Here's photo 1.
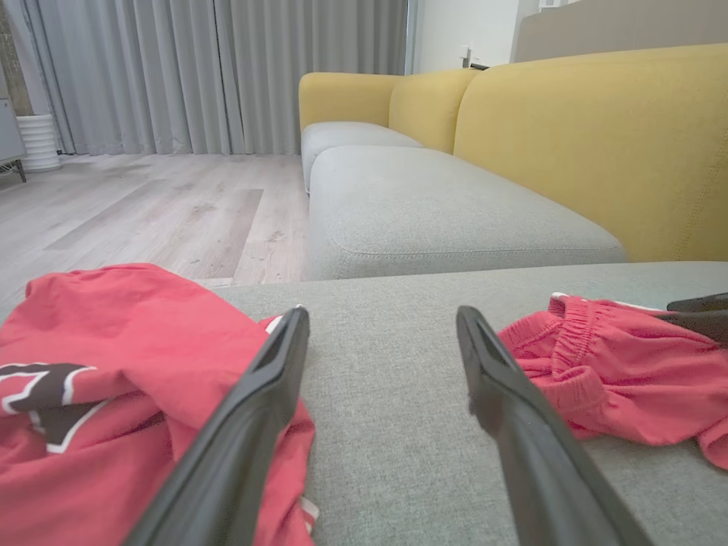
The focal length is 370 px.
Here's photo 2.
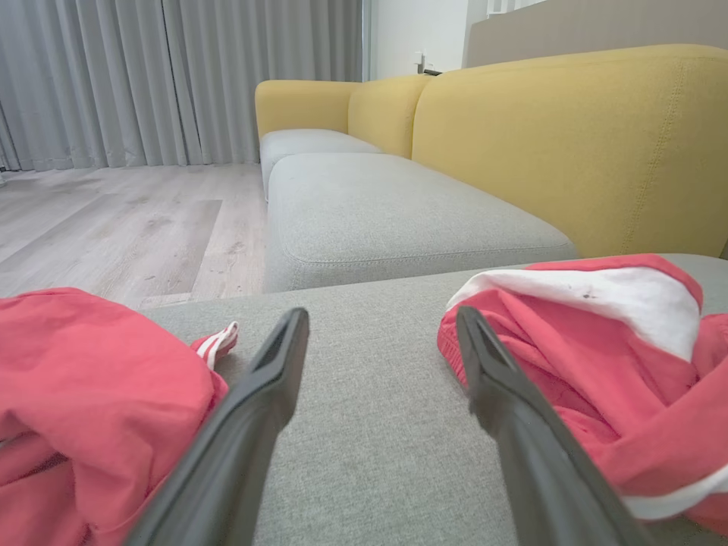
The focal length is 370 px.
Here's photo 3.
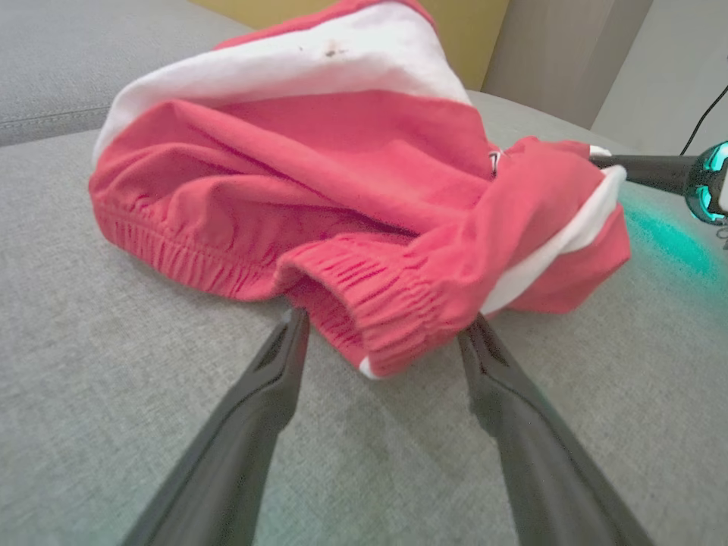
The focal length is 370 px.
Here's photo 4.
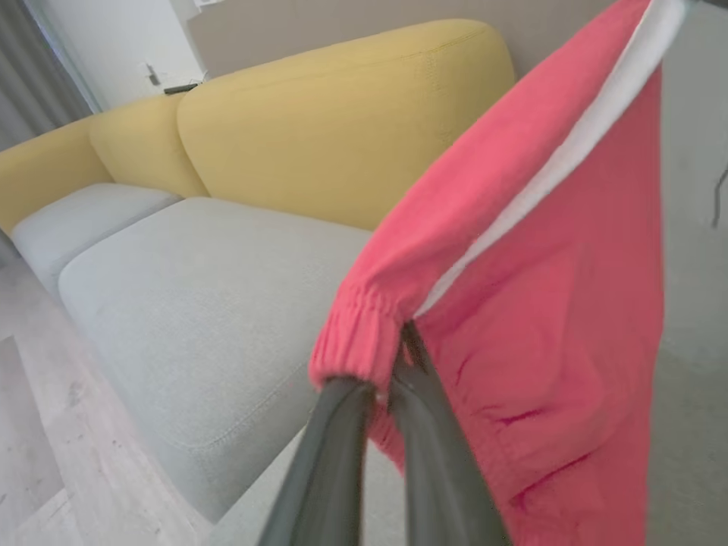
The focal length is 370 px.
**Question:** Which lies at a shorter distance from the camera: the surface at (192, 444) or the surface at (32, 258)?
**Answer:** It looks like the surface at (192, 444) is nearer.

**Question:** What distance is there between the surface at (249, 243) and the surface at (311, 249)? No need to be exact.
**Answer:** It comes to 19cm.

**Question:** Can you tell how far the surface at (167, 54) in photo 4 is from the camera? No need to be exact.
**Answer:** The depth is 168cm.

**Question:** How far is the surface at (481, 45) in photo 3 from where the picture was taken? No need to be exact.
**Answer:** The depth is 75cm.

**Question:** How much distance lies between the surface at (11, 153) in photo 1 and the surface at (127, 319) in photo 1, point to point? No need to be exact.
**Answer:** That's roughly 284cm.

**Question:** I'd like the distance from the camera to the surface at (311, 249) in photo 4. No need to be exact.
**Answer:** Approximately 78cm.

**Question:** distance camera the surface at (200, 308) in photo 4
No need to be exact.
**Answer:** I'd say 70cm.

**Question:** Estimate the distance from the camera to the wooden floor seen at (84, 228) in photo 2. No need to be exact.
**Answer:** Estimated at 171cm.

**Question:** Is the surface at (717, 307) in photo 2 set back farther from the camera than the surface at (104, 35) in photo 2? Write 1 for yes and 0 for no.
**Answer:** 0

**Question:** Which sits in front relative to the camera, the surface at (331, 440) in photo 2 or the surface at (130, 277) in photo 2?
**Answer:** The closer one is the surface at (331, 440) in photo 2.

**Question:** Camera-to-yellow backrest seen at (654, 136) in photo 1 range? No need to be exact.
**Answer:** The yellow backrest seen at (654, 136) in photo 1 sits about 66cm away.

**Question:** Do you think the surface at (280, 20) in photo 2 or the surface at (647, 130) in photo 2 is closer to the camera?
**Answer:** The closer one is the surface at (647, 130) in photo 2.

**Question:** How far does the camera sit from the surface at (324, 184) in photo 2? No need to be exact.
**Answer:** Maybe 90cm.

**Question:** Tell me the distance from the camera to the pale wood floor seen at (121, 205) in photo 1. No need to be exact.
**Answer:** 190cm or so.

